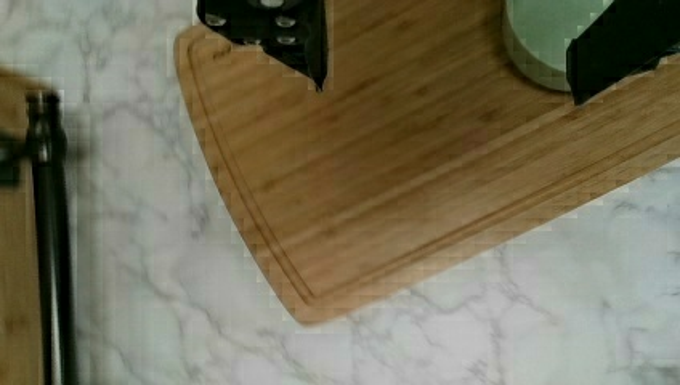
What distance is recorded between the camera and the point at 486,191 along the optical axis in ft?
1.306

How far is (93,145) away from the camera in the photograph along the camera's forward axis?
1.520 feet

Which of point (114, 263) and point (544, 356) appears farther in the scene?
point (114, 263)

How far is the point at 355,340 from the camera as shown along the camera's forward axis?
40.8 centimetres

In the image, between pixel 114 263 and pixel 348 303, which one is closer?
pixel 348 303

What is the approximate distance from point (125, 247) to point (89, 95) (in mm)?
151

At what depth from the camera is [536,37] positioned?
0.388m

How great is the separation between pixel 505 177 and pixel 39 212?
356 mm

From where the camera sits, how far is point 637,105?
392mm

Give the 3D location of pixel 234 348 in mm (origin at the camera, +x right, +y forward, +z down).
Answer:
(-96, 422, 137)

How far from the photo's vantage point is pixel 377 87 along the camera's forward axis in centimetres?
42.4

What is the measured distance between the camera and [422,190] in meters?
0.404

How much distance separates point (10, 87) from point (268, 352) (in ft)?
1.017

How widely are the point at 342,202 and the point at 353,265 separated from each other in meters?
0.052

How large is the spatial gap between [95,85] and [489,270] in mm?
397

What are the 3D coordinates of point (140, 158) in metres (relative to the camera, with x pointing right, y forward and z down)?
(-0.190, 0.455, -0.027)

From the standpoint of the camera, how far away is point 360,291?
0.397 m

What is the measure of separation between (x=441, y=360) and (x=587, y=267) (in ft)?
0.447

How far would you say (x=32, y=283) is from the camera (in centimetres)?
38.8

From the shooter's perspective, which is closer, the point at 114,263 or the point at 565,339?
the point at 565,339

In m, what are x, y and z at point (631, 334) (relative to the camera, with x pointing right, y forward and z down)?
(0.218, 0.381, 0.113)
